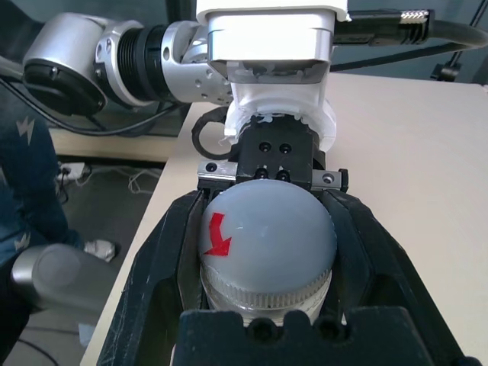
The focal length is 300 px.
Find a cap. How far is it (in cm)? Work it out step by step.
Pixel: (263, 243)
Opposite edges: (199, 252), (335, 252)
Size in pixels = 335 - 199 = 136 px
Real size ~ 4.6 cm
Distance from the camera = focal length * real size / size in pixels = 300 * 4.6 / 136 = 10.1 cm
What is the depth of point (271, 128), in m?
0.176
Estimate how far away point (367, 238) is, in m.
0.091
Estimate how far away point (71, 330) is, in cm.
101.0
